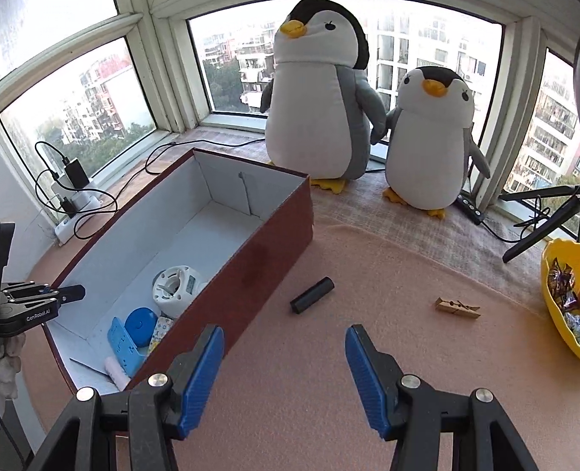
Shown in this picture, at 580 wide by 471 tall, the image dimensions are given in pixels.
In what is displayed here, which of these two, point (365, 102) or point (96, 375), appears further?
point (365, 102)

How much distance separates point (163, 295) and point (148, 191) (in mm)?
141

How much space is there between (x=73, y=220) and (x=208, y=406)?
0.475 meters

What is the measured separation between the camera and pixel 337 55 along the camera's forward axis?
11.23 inches

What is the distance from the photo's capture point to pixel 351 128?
35.3 centimetres

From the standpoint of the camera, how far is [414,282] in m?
0.292

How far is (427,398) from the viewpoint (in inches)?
2.41

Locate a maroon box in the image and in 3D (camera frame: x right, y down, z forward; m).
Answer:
(257, 264), at (-0.031, 0.027, 0.245)

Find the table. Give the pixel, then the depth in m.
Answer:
(311,406), 0.213 m

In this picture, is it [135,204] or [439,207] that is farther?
[439,207]

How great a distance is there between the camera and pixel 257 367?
243mm

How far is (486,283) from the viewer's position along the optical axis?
10.96 inches

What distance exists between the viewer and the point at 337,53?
0.931 feet

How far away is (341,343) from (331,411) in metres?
0.072

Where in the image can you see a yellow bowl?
(555, 302)

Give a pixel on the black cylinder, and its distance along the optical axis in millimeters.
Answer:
(312, 295), 280 millimeters

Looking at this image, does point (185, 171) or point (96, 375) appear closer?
point (96, 375)

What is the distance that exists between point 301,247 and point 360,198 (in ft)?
0.464

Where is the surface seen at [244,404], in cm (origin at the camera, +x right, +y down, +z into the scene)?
(-4.5, 16.6, 21.8)

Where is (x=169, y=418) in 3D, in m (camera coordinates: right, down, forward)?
(-0.035, 0.052, 0.056)

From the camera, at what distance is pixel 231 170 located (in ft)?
1.109
